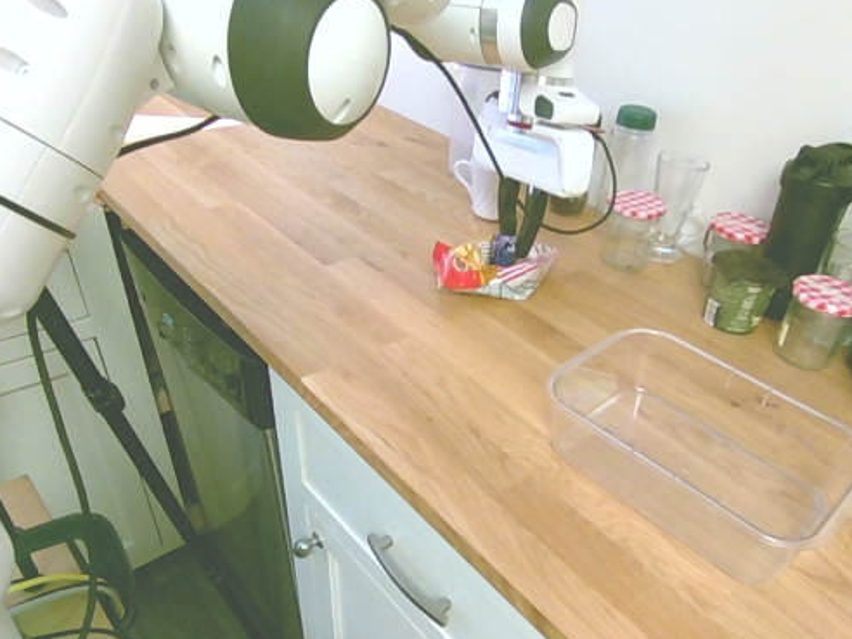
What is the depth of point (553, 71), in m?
0.759
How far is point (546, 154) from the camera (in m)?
0.786
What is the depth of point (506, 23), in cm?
65.9
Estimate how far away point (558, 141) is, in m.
0.754
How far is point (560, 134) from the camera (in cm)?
75.0
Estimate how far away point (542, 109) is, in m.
0.754
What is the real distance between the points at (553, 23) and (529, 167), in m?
0.174
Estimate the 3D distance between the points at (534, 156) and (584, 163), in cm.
6.7
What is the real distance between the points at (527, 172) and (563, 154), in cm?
7.5
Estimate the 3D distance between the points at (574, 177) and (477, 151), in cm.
18.7
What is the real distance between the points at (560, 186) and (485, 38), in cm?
17.6
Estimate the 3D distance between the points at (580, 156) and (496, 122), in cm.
14.9
